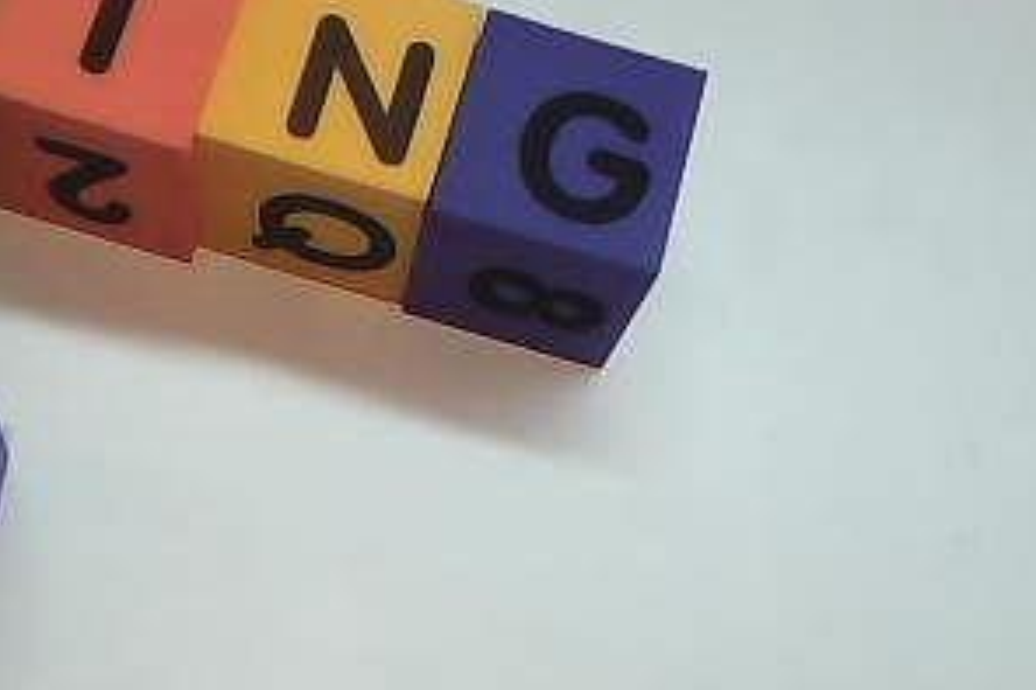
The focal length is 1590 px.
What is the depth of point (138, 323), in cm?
37.5
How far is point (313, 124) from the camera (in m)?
0.34
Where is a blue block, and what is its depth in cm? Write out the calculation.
Location: (575, 131)
Endpoints: (513, 343), (600, 43)
Span in the image = √((600 − 513)² + (343 − 43)²) = 312 px
Physical span ≈ 6.9 cm
Distance = focal length × physical span / span in the image = 1590 × 6.9 / 312 = 35.2 cm
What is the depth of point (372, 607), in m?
0.36
